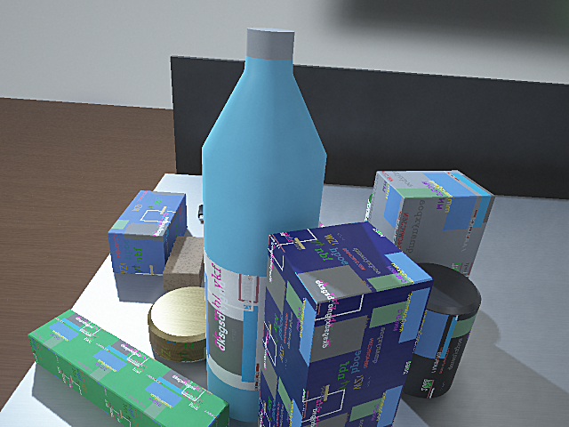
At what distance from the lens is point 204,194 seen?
0.291 m

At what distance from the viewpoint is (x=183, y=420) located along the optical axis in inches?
12.58

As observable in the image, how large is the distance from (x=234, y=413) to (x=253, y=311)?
11.7 centimetres

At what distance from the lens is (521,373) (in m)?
0.434

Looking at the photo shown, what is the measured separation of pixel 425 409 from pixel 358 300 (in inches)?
9.57

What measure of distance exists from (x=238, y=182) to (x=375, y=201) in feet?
0.718

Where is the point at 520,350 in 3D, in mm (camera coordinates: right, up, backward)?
(263, -152, -464)

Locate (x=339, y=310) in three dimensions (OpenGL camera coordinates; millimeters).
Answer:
(27, -48, -207)

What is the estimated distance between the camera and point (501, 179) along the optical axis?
986 mm

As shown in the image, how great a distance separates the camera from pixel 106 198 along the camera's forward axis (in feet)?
8.940

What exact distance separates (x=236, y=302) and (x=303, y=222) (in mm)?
78

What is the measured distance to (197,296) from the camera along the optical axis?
45.3cm

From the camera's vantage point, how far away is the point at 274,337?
0.881 ft

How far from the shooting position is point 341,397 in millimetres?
242

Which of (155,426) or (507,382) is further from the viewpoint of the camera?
(507,382)

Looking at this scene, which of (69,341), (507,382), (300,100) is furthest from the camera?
(507,382)

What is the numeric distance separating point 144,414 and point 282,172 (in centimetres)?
22.0

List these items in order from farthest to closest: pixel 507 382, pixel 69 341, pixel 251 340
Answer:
pixel 507 382 > pixel 69 341 > pixel 251 340

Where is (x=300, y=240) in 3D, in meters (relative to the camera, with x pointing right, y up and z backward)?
(0.009, -0.016, -0.250)

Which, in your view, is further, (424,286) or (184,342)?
(184,342)

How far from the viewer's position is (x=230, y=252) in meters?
0.288

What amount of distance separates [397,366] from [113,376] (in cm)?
23.9
